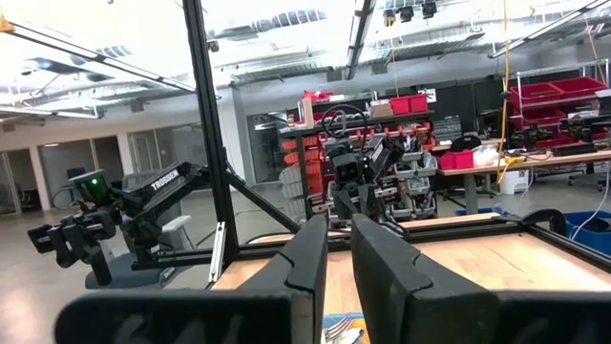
> Which one's nearer, the surface at (482, 57) or the surface at (411, 160)?
The surface at (411, 160)
> Range to the surface at (158, 158) (centimeters)?
460 cm
> is the surface at (286, 74) nearer to camera compared to the surface at (97, 39)
Answer yes or no.
No
> What's the depth of the surface at (135, 57) in this frame (centimeters)?
380 cm
